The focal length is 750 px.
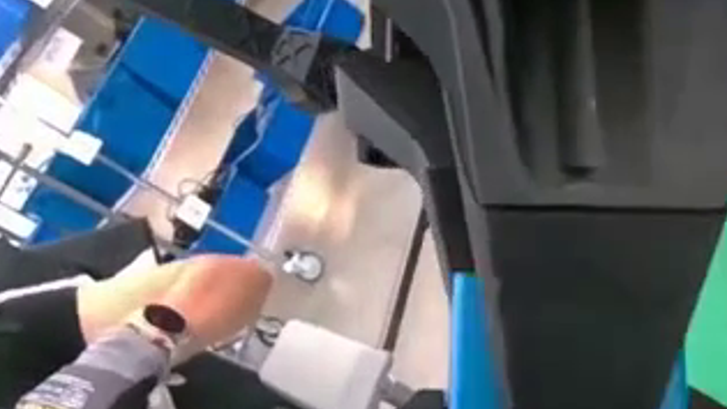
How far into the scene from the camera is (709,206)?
6.3cm

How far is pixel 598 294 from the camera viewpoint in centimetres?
6.9

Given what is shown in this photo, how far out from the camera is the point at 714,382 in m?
0.319

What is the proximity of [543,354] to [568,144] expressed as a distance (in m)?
0.023

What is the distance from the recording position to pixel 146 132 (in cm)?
313.0

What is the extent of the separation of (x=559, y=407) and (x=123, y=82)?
10.661ft

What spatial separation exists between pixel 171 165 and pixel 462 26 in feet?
10.341

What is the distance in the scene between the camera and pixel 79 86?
3102 millimetres

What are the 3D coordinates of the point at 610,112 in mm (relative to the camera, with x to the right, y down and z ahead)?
(21, -8, 63)

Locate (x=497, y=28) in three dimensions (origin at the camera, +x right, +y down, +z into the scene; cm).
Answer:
(1.2, -1.5, 6.5)

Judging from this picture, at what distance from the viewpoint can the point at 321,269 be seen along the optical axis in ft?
10.163

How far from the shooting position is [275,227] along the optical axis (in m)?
3.169

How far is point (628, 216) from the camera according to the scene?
2.54 inches

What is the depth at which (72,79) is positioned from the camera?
309.8 cm

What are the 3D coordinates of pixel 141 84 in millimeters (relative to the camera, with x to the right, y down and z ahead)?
(-858, -462, 3180)
